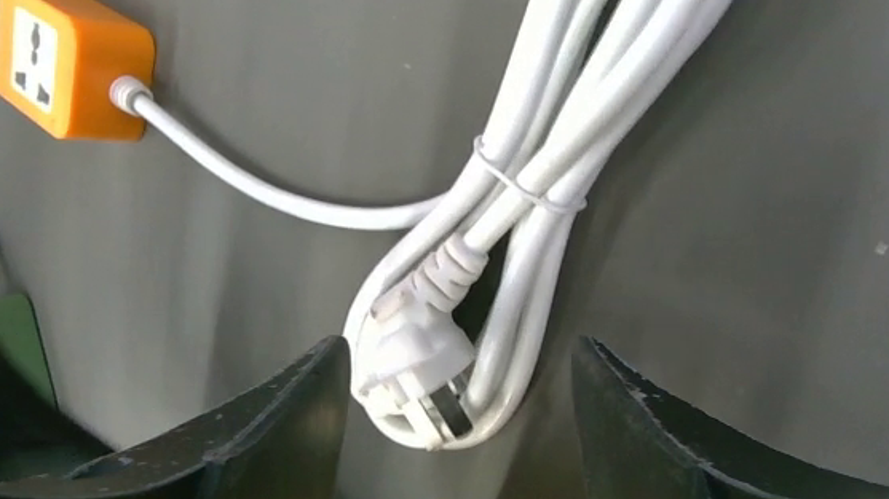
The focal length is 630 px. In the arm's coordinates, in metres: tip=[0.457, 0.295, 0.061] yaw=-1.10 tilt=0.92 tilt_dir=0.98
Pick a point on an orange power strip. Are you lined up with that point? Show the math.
Orange power strip: at (48, 47)
Going straight down, the gripper lands at: (503, 332)
Offset right in the picture ≈ -0.193 m
Offset up in the picture ≈ 0.093 m
Picture right, in the arm's axes = (cos(yaw), sin(yaw)) = (cos(-1.10), sin(-1.10)) = (0.454, -0.891)
Picture up, in the arm's axes = (-sin(yaw), cos(yaw)) = (0.891, 0.454)
Move = offset right × picture right + offset up × picture up = -0.193 × (0.454, -0.891) + 0.093 × (0.891, 0.454) = (-0.005, 0.214) m
Target = tip + move = (0.457, 0.295) + (-0.005, 0.214) = (0.452, 0.509) m
Length of the move = √((-0.005)² + 0.214²) = 0.214 m
Lined up (within 0.02 m)? 0.214 ≥ 0.02, so no
